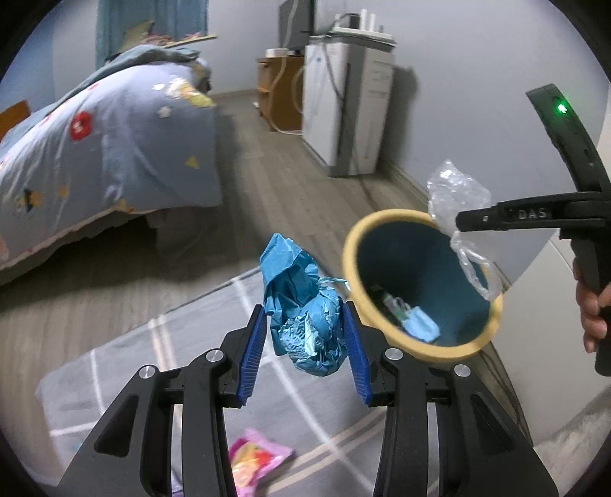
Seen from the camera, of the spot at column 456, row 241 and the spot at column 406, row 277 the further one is the spot at column 406, row 277.
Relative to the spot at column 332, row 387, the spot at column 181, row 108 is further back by 6.3 inches.
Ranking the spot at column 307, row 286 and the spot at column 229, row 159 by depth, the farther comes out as the spot at column 229, row 159.
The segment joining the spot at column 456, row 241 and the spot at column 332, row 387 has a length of 7.6 inches.
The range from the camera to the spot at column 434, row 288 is 16.8 inches.
